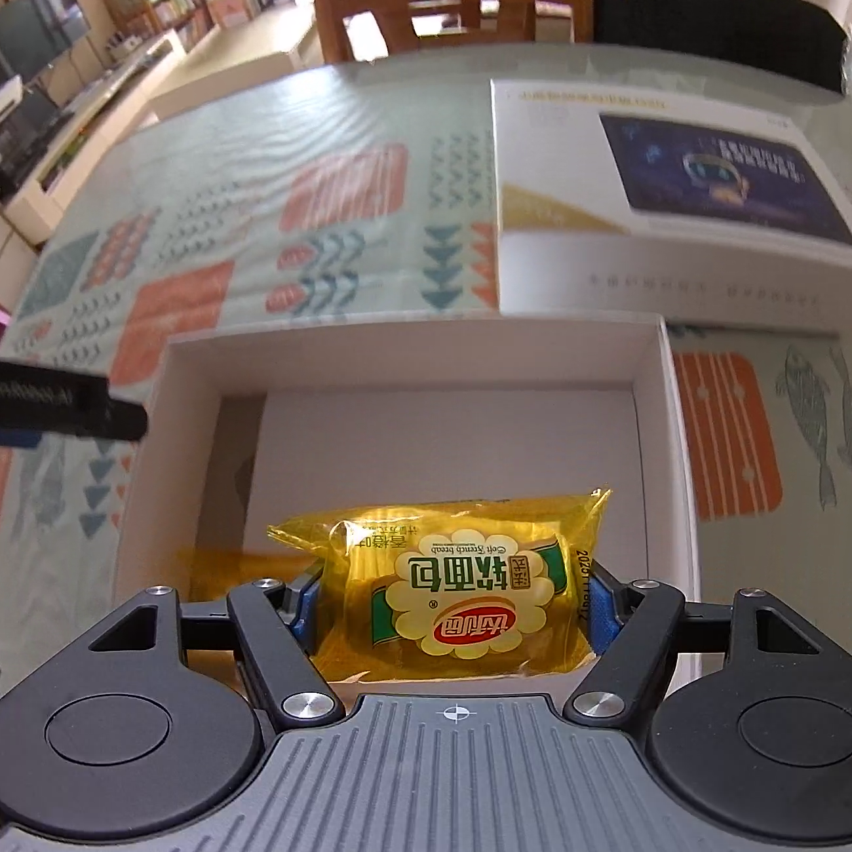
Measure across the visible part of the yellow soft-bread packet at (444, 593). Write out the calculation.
Real span ≈ 4.3 cm
Endpoints: (438, 503), (451, 678)
Span in pixels = √((451 − 438)² + (678 − 503)²) = 175 px
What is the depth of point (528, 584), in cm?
10.8
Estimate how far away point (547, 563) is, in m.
0.110
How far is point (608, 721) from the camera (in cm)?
5.4
